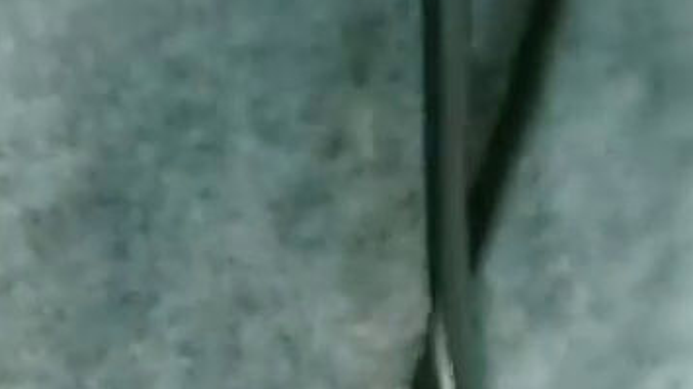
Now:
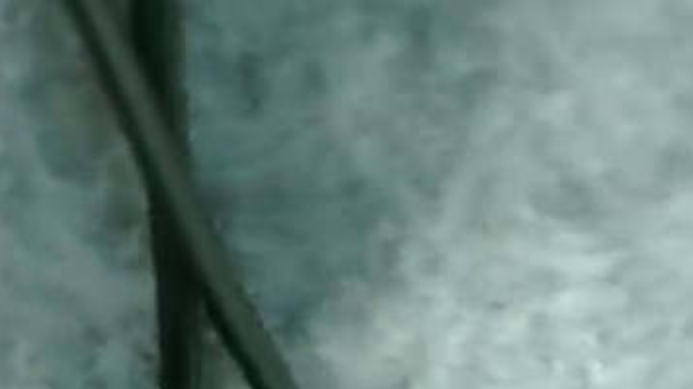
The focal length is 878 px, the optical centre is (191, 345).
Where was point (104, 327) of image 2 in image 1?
[255, 300]
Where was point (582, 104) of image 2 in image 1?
out of view
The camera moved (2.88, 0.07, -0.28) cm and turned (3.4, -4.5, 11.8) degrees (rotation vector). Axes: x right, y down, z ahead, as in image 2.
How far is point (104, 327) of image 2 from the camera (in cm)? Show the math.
In image 1: (255, 300)
Lens distortion: small
Corrected for the turn = (255, 300) rotated by (-3.4, 4.5, -11.8) degrees = (319, 332)
Shift in x = 319 - 104 = 215 px
Pixels from centre = 319 - 191 = 128 px
Depth = (focal length * move right - pixels from centre * move ahead) / shift = (878 * 2.88 - 128 * (-0.28)) / 215 = (2528.64 - (-35.84)) / 215 = 2564.48 / 215 = 11.9 cm
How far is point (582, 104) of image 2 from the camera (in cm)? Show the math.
In image 1: out of view, so can't triangulate
Estimated depth ≈ 10.7 cm
